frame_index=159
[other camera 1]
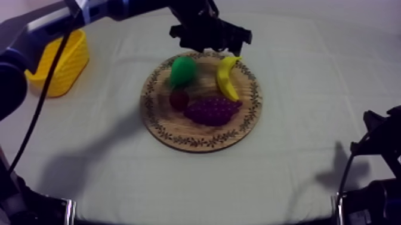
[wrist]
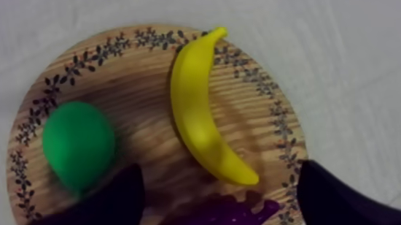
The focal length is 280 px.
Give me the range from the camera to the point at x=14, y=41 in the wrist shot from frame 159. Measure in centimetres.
26.3
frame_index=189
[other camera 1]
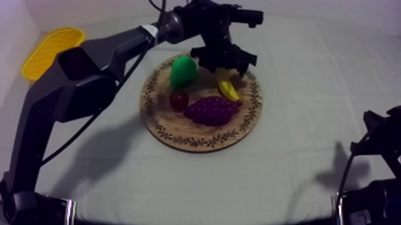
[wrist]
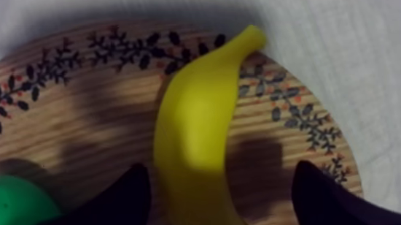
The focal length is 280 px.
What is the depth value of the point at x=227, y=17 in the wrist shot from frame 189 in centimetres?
16.4
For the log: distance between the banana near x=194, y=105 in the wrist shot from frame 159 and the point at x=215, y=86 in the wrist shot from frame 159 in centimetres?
4.8
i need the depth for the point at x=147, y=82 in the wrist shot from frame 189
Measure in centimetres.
15.1
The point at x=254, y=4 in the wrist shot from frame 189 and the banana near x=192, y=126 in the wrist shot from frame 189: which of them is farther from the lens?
point at x=254, y=4 in the wrist shot from frame 189
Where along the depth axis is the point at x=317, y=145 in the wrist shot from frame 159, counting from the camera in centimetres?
30.6
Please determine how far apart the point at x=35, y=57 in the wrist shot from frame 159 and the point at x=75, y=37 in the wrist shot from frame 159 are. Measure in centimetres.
5.1
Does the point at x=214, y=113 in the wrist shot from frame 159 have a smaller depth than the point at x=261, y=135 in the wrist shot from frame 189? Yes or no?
No
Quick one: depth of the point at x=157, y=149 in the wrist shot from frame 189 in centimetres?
13.7
